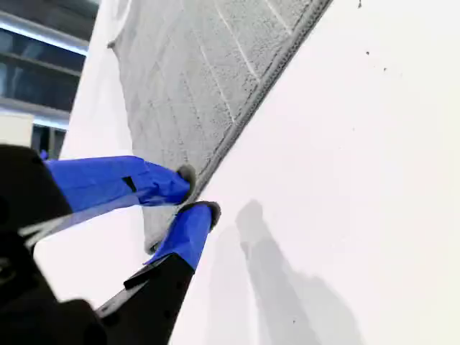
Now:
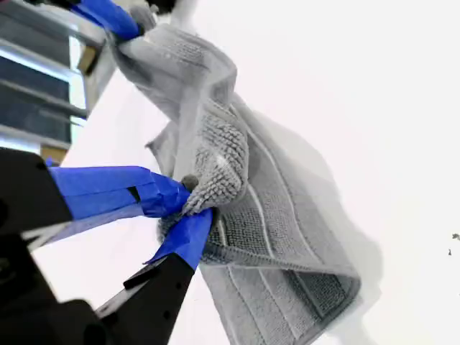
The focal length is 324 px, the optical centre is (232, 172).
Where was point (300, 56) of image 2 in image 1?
out of view
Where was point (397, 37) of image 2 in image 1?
out of view
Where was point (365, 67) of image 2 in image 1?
out of view
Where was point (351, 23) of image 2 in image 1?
out of view
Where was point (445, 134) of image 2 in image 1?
out of view
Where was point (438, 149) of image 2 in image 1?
out of view
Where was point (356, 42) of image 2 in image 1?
out of view
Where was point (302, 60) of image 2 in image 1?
out of view
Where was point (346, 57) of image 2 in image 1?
out of view
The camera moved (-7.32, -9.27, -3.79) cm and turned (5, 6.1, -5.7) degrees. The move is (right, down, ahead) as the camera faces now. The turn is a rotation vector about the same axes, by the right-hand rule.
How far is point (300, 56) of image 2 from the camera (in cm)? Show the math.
Same point in image 1: out of view, so can't triangulate
Depth ≈ 28.8 cm
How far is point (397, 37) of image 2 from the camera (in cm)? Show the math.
Same point in image 1: out of view, so can't triangulate
Depth ≈ 22.2 cm
